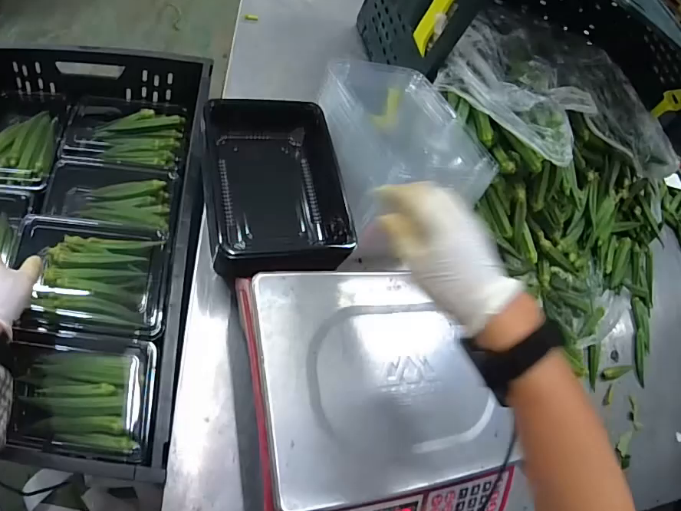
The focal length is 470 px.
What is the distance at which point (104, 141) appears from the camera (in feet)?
2.202

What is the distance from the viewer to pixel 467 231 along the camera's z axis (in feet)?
1.122

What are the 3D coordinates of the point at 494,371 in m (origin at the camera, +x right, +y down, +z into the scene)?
(0.116, 0.081, 0.327)

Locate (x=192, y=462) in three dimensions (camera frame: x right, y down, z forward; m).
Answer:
(-0.146, 0.214, 0.432)

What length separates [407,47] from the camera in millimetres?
679

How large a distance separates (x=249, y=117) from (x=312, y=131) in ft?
0.290

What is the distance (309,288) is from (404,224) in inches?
5.14

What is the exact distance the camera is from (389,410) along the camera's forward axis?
42.8cm

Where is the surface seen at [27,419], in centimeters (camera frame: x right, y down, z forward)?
(-36.5, 19.3, 44.1)

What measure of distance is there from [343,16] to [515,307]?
0.735m

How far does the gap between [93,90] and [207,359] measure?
0.495m

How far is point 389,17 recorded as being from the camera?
72.7 cm

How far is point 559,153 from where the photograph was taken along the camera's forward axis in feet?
1.956

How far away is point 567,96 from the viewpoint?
673 mm

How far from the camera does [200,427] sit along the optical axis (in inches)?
17.71

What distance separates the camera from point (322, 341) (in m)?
0.426

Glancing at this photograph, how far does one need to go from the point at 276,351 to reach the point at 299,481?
116mm
